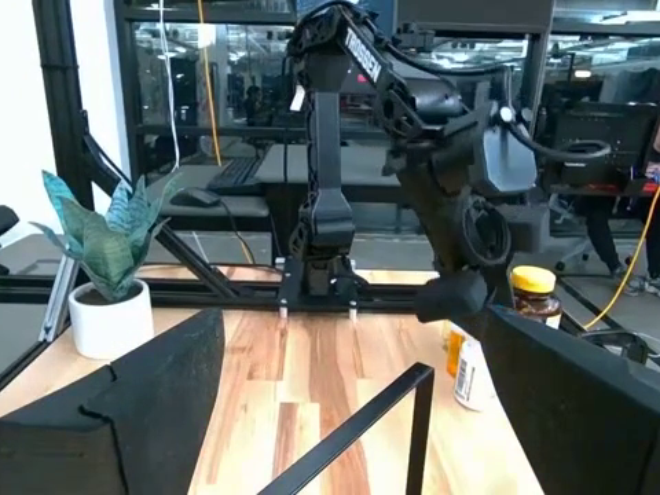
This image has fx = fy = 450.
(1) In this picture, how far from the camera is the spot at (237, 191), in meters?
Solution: ~1.114 m
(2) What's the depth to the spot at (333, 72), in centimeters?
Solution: ~60.9 cm
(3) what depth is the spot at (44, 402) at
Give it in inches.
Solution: ~2.4 in
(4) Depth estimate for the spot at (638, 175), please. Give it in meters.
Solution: ~2.110 m
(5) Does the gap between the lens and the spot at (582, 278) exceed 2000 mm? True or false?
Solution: True
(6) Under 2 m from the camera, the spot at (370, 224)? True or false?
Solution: False
